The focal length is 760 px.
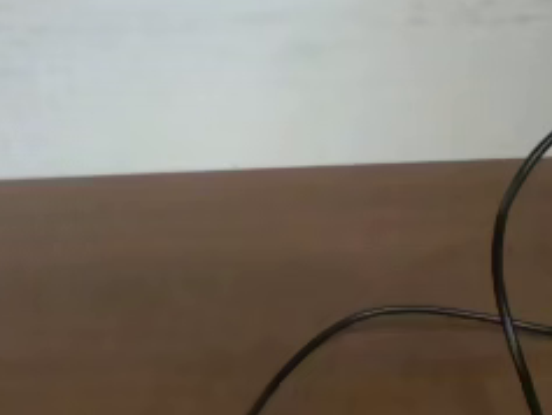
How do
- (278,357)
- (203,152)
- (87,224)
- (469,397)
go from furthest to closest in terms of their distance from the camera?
(203,152)
(87,224)
(278,357)
(469,397)

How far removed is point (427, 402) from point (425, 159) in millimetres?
297

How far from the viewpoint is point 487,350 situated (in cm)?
39.0

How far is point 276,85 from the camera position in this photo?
24.21 inches

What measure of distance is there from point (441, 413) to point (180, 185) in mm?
348

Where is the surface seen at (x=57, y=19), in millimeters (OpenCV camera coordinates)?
(-167, -145, 624)

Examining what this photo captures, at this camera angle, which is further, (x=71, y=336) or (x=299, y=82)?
(x=299, y=82)

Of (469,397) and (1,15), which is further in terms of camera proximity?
(1,15)

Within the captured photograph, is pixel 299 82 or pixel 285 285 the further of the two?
pixel 299 82

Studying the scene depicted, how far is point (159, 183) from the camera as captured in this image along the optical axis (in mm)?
651

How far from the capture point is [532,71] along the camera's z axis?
0.573 m

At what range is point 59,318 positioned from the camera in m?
0.482

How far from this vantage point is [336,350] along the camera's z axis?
410 millimetres

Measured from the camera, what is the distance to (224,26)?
60.3cm

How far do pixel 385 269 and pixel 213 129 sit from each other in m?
0.227

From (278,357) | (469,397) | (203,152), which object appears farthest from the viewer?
(203,152)

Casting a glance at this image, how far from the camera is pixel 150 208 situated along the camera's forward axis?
606mm

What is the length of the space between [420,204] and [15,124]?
0.349 metres

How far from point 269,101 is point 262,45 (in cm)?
4.5

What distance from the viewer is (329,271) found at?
19.13 inches

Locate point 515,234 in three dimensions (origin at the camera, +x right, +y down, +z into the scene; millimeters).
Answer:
(164, 18, 497)

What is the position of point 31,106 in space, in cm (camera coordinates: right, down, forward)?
(-19.7, -8.2, 66.1)

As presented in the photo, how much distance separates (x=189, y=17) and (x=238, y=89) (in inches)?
2.59
